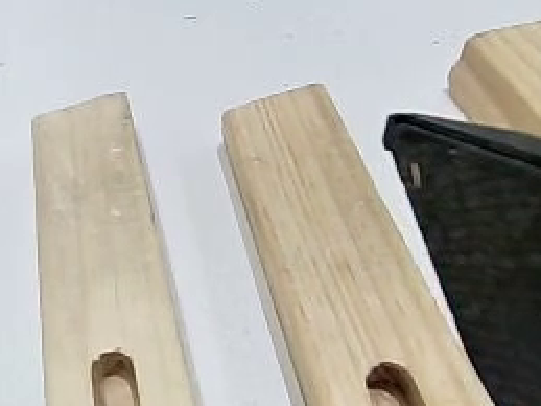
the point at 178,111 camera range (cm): 25.7
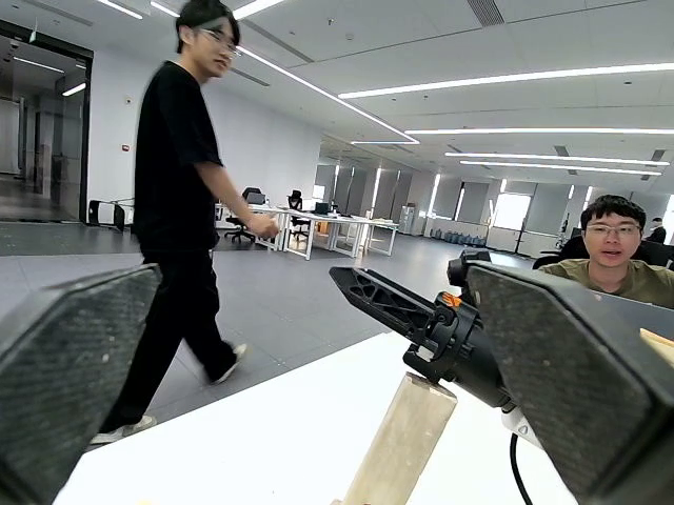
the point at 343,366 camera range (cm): 70.9
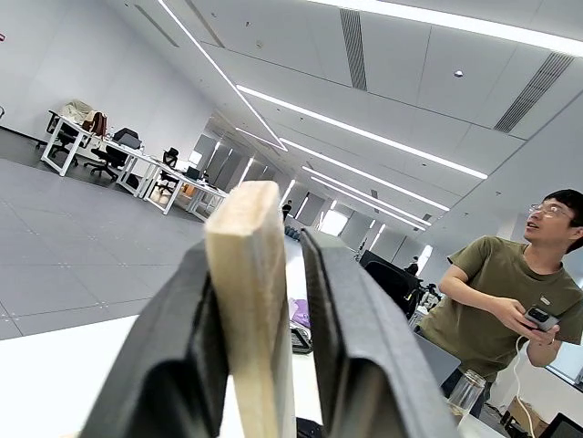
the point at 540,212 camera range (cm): 104.9
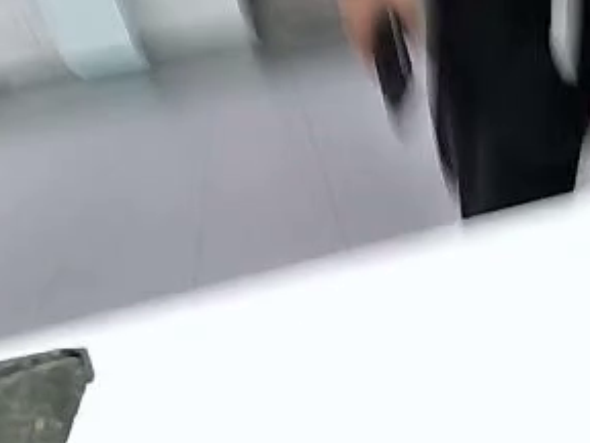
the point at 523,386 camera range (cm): 33.9
